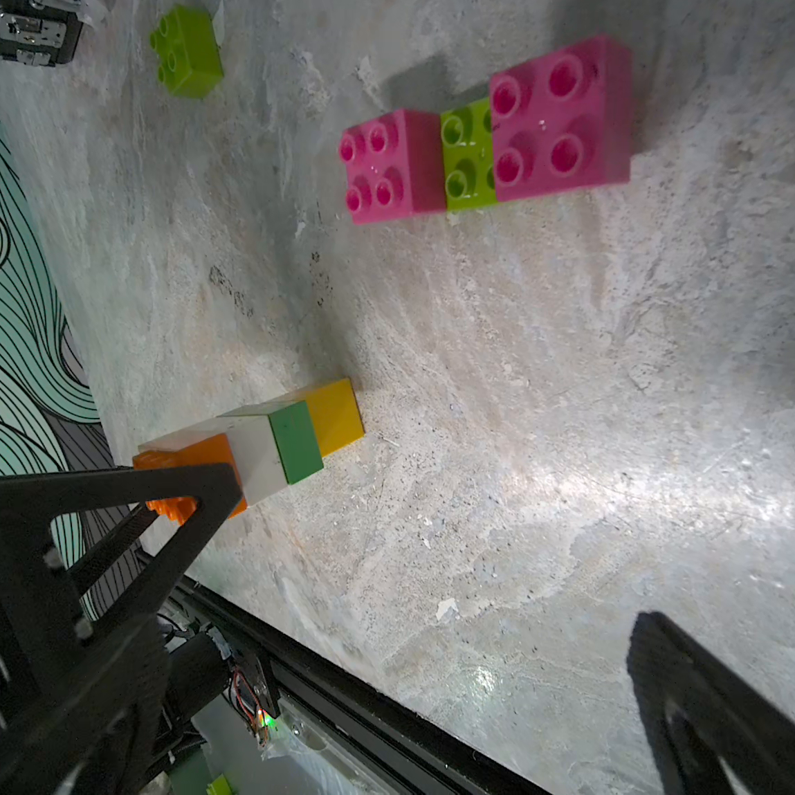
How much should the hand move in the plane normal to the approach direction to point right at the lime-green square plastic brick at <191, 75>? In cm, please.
left 11.0 cm; up 11.0 cm

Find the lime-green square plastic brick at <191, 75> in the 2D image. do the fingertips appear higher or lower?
lower

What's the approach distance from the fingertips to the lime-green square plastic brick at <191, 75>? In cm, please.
roughly 23.0 cm

